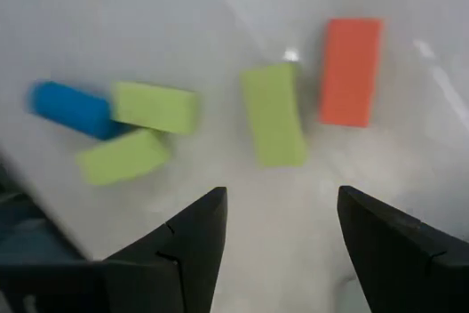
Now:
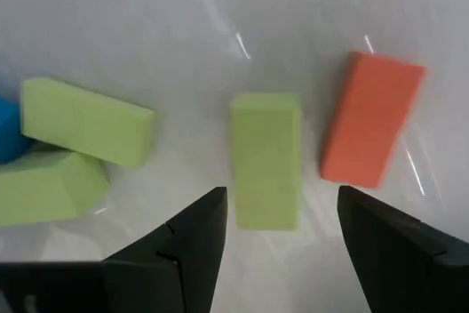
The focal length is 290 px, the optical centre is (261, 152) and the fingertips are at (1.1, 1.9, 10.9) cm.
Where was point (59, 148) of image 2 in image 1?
[137, 126]
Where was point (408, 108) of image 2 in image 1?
[375, 56]
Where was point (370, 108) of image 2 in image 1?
[345, 59]
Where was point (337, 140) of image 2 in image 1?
[327, 91]
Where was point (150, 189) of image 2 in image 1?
[200, 151]
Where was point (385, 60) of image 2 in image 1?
[348, 20]
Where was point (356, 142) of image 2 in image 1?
[340, 88]
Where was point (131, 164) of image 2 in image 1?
[184, 133]
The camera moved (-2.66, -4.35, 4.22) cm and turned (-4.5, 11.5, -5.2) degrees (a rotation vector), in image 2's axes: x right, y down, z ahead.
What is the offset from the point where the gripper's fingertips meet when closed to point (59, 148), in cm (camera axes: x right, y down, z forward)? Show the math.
In image 1: (137, 126)
Lens distortion: small
Corrected for the turn = (137, 126) rotated by (4.5, -11.5, 5.2) degrees = (63, 83)
Shift in y = 83 - 148 = -65 px
Pixels from centre = 83 - 152 = -69 px
Depth = (focal length × move down - pixels from centre × move ahead) / shift = (290 × (-4.35) - (-69) × 4.22) / (-65) = (-1261.5 - (-291.18)) / (-65) = -970.32 / (-65) = 14.9 cm
Right of the camera = (x - centre x) × depth / focal length = (59 - 261) × 14.9 / 290 = -10.4 cm
Down from the camera = (y - centre y) × depth / focal length = (148 - 152) × 14.9 / 290 = -0.2 cm
Offset = (right, down, depth) - fingertips = (-10.4, -0.2, 14.9) - (1.1, 1.9, 10.9) = (-11.5, -2.1, 4.0) cm
Between the fingers? no
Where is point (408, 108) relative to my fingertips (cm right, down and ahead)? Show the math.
In image 1: (375, 56)
Lens distortion: small
Corrected for the turn = (375, 56) rotated by (4.5, -11.5, 5.2) degrees = (323, 44)
Shift in x = 323 - 408 = -85 px
Pixels from centre = 323 - 261 = 62 px
Depth = (focal length × move right - pixels from centre × move ahead) / shift = (290 × (-2.66) - 62 × 4.22) / (-85) = (-771.4 - 261.64) / (-85) = -1033.04 / (-85) = 12.2 cm
Right of the camera = (x - centre x) × depth / focal length = (408 - 261) × 12.2 / 290 = 6.2 cm
Down from the camera = (y - centre y) × depth / focal length = (108 - 152) × 12.2 / 290 = -1.9 cm
Offset = (right, down, depth) - fingertips = (6.2, -1.9, 12.2) - (1.1, 1.9, 10.9) = (5.1, -3.8, 1.3) cm
Between the fingers? no
